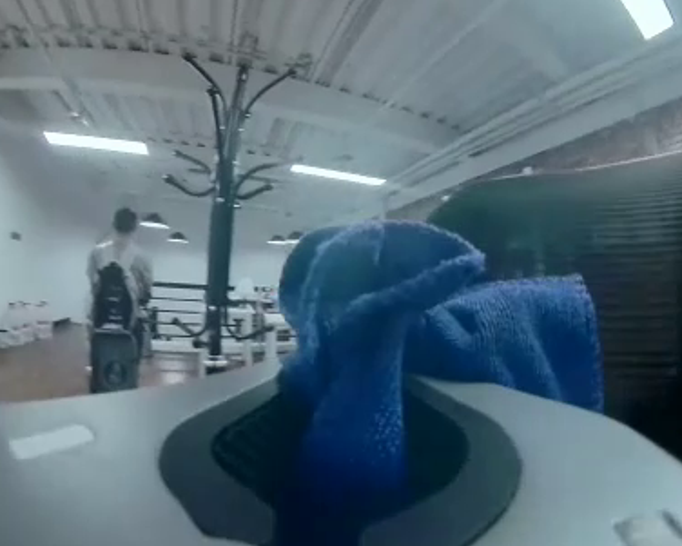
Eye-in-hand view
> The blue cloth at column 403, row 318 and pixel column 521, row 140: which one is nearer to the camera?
Looks like the blue cloth at column 403, row 318.
